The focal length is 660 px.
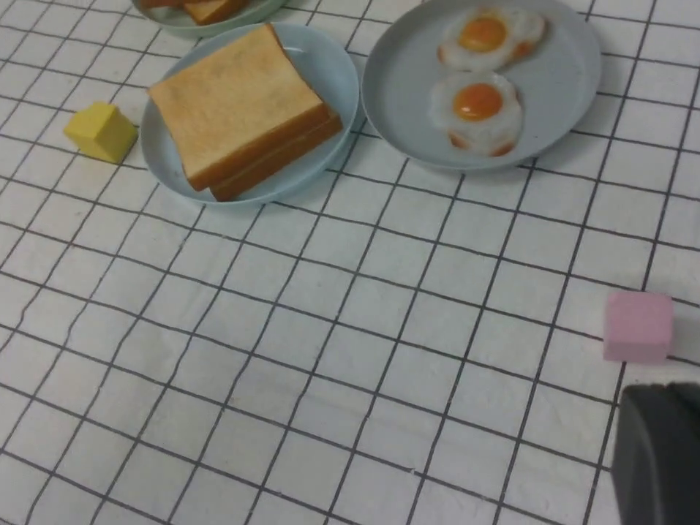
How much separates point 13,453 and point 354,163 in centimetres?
32.5

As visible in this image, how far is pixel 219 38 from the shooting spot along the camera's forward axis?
61.2 centimetres

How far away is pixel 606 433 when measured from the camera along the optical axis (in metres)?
0.391

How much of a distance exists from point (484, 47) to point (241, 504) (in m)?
0.393

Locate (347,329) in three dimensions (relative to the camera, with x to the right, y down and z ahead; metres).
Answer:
(-0.002, 0.047, 0.467)

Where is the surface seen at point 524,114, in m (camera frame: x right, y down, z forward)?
(0.137, -0.116, 0.515)

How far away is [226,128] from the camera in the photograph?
524 mm

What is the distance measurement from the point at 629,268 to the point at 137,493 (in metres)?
0.360

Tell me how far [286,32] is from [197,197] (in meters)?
0.173

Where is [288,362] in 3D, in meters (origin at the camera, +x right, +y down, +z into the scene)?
(-0.043, 0.070, 0.465)

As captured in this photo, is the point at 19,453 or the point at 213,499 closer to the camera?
the point at 213,499

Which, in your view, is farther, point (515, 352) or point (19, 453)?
point (19, 453)

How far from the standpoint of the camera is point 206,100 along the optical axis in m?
0.543

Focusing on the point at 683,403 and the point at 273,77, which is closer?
the point at 683,403

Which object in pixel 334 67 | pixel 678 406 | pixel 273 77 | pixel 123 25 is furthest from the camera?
pixel 123 25

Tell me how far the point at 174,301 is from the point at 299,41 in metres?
0.256

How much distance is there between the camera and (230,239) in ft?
1.731

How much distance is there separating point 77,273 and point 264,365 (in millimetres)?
185

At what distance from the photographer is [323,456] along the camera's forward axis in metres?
0.428

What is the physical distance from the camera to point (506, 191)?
48.8cm

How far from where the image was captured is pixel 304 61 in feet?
1.952

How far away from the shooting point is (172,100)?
555mm

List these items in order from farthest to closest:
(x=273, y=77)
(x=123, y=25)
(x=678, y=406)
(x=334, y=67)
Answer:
1. (x=123, y=25)
2. (x=334, y=67)
3. (x=273, y=77)
4. (x=678, y=406)
